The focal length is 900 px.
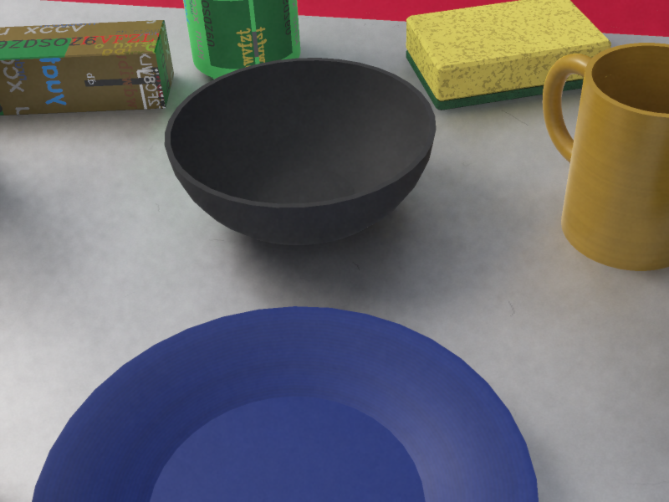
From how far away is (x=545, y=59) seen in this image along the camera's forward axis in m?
0.54

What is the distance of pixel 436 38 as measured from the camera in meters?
0.56

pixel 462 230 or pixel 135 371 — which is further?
pixel 462 230

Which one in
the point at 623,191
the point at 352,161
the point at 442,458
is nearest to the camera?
the point at 442,458

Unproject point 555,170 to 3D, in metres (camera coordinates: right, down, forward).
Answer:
(0.123, -0.045, 0.498)

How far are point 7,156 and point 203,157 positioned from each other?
13.3cm

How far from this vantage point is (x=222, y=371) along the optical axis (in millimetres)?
381

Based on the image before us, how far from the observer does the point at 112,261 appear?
45.4 centimetres

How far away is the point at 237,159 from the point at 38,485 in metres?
0.22

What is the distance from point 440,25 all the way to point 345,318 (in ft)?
0.84

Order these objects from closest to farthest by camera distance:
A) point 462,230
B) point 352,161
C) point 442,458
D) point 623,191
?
point 442,458, point 623,191, point 462,230, point 352,161

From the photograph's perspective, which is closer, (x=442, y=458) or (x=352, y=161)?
(x=442, y=458)

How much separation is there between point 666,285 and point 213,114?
9.86 inches

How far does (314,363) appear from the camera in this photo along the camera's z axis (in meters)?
0.38

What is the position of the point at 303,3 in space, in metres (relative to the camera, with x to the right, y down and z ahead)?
(-0.086, -0.676, 2.453)

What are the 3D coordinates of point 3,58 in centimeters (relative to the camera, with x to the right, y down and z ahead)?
(-19.9, -11.6, 53.9)

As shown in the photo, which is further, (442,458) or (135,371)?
(135,371)

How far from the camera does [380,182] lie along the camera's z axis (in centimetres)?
48.2

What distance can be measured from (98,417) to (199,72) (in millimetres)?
302

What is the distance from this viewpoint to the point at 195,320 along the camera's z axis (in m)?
0.42

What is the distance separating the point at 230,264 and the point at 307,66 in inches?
5.04

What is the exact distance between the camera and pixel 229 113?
0.50 m

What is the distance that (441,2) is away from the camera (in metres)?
2.43
